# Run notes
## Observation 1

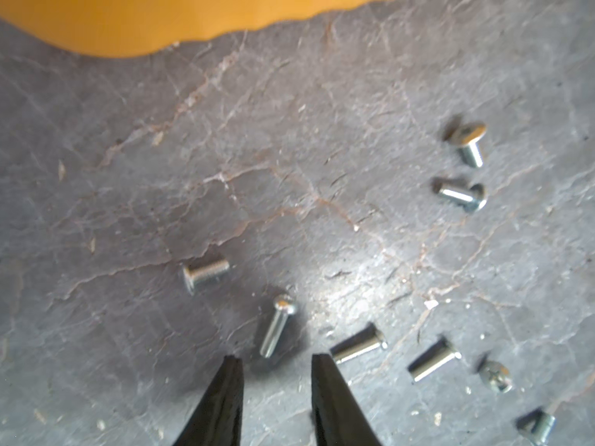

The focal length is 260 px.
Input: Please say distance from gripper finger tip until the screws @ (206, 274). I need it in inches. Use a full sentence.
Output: The separation between the fingertips and the screws @ (206, 274) measures 1.6 inches.
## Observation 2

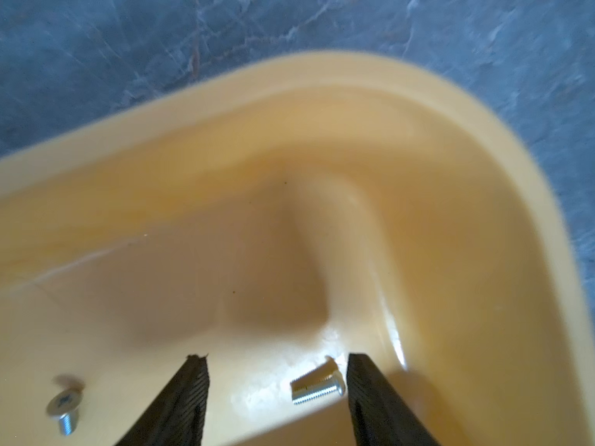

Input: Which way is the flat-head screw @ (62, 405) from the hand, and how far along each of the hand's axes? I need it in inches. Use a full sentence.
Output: In gripper coordinates, the offset from the fingertips to the flat-head screw @ (62, 405) is 3.4 inches left, 0.9 inches down and 0.1 inches forward.
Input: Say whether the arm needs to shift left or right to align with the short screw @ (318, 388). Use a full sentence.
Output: Aligning the TCP with the short screw @ (318, 388) requires a shift to the right.
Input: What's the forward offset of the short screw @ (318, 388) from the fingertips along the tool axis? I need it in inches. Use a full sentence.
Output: To be level with the short screw @ (318, 388), the gripper must still advance 0.4 inches.
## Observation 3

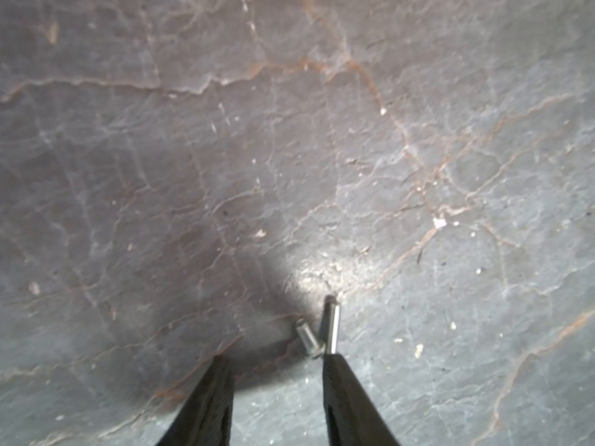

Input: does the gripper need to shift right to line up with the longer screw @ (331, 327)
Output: yes
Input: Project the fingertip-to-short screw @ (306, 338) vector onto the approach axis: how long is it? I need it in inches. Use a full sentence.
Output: Along where the gripper points, the separation between its tips and the short screw @ (306, 338) is 0.4 inches.
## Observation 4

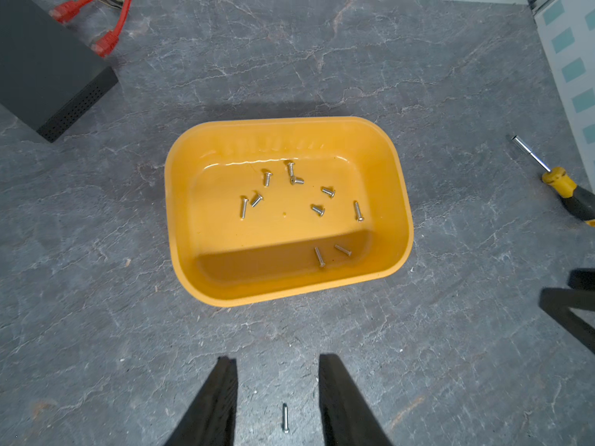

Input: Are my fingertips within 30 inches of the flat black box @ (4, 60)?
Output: yes
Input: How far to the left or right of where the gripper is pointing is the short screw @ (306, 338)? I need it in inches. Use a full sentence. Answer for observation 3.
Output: Seen from the wrist camera, the short screw @ (306, 338) is offset from the fingertips by 0.5 inches right.
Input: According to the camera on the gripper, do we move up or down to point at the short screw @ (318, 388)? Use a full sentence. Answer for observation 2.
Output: To be aimed dead at the short screw @ (318, 388), I should move in my camera view down.
